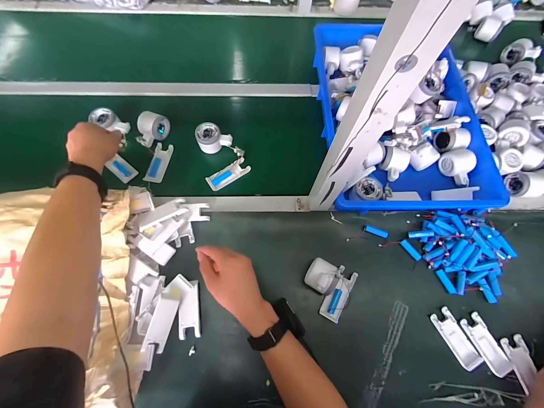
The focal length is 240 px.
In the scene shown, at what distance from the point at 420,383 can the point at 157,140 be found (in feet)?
2.506

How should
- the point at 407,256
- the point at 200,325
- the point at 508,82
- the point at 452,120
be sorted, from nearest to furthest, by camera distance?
the point at 200,325 < the point at 407,256 < the point at 452,120 < the point at 508,82

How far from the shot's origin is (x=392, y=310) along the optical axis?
0.496 m

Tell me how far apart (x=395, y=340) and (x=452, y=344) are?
110 millimetres

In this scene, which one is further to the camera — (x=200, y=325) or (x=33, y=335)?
(x=200, y=325)

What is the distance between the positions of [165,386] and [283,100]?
665mm

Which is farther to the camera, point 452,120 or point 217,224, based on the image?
point 452,120

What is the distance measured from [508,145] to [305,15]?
2.383ft

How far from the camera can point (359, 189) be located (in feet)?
1.719

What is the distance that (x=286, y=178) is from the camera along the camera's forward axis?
27.33 inches

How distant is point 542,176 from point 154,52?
44.46 inches

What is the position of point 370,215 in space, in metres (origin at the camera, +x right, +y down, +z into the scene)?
(0.237, 0.027, 0.584)

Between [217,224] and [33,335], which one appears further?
[217,224]

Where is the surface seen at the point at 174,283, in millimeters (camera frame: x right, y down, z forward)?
(-191, 156, 477)

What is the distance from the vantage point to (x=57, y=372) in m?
0.222

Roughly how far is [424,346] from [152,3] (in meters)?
1.246

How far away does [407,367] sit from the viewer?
0.459m

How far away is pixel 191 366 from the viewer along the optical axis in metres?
0.454

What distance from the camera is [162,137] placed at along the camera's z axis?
61.6 centimetres

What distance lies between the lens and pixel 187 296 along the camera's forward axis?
1.580 ft

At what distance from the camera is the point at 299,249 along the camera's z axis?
1.725 feet

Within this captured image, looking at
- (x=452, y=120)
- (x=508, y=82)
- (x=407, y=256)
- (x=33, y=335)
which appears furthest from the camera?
(x=508, y=82)

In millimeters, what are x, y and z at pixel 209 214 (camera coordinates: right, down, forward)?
(-139, 24, 547)
